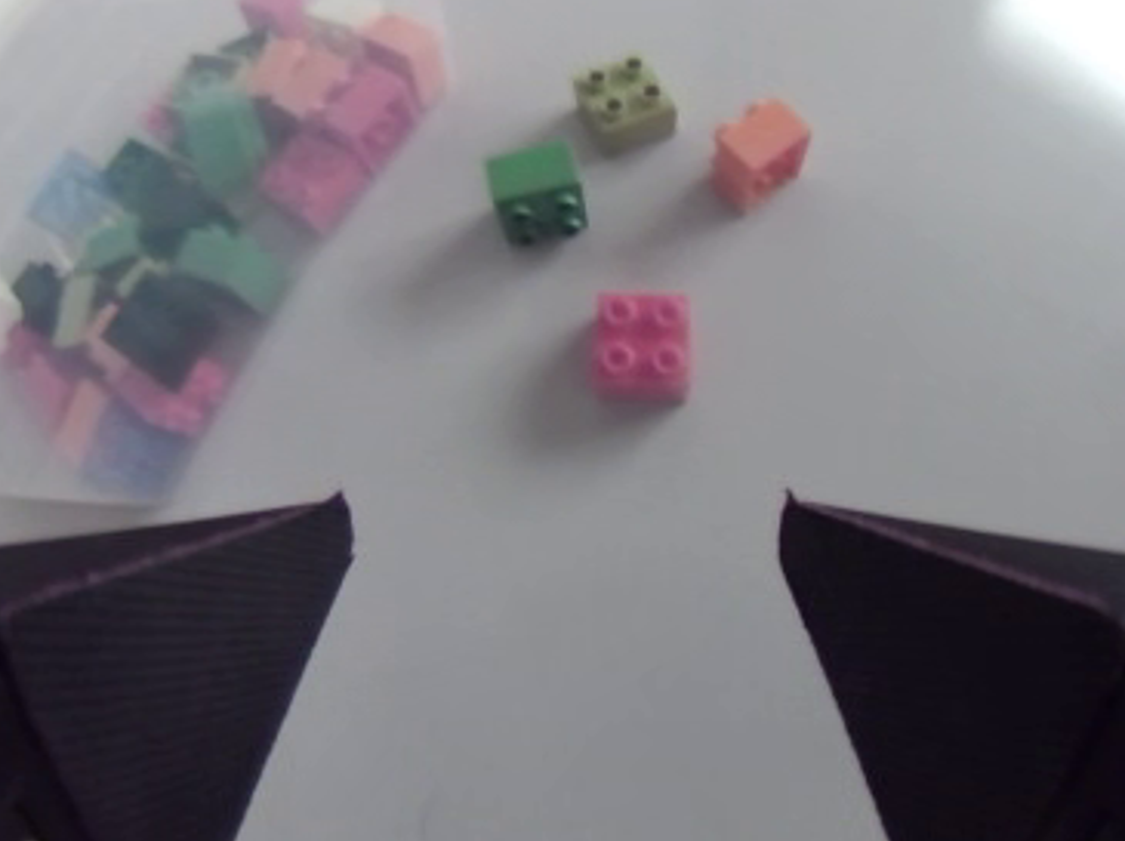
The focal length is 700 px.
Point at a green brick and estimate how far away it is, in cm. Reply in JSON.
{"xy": [540, 192], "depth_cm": 23.6}
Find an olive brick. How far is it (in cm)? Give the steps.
Location: (624, 103)
Edges: (581, 117), (664, 92)
Apparent span = √((664 − 581)² + (117 − 92)²) = 87 px
Actual span ≈ 3.4 cm
Distance = focal length × actual span ÷ apparent span = 700 × 3.4 ÷ 87 = 27.4 cm
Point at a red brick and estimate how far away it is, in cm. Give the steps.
Location: (642, 346)
Edges: (639, 294), (639, 402)
Apparent span = 402 − 294 = 108 px
Actual span ≈ 3.6 cm
Distance = focal length × actual span ÷ apparent span = 700 × 3.6 ÷ 108 = 23.3 cm
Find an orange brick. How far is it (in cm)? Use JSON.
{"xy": [756, 149], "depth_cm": 23.3}
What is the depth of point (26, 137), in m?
0.159
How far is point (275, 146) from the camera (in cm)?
21.3
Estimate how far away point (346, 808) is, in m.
0.199
